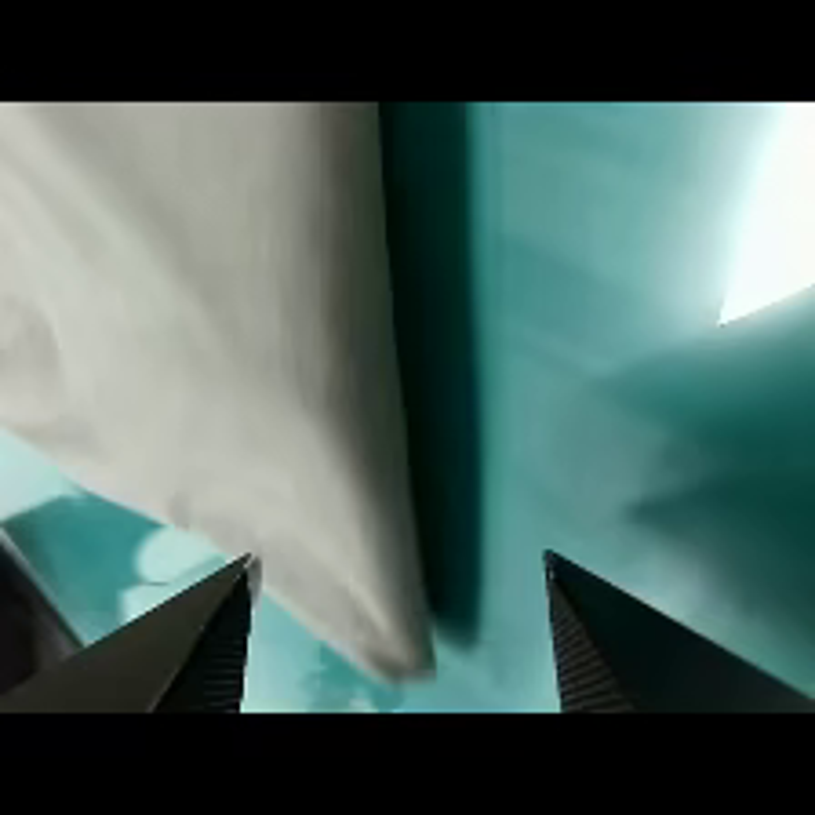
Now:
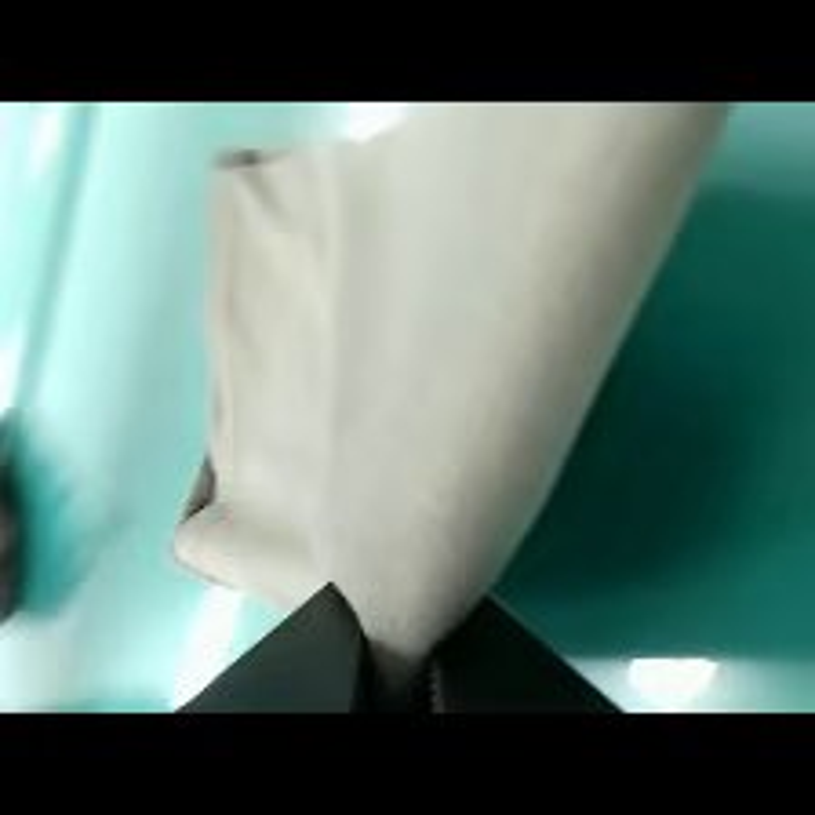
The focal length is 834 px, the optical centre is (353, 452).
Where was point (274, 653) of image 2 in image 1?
on the gripper
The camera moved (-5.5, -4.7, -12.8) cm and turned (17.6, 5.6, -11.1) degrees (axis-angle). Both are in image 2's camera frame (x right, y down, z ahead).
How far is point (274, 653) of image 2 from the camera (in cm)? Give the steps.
In image 1: it moves with the camera, so can't triangulate
Depth by eye ≈ 12.0 cm
